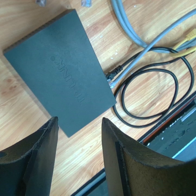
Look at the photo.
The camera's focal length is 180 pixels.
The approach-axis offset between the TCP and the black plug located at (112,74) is 13.0 cm.
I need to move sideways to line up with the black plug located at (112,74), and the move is 5.0 cm right.
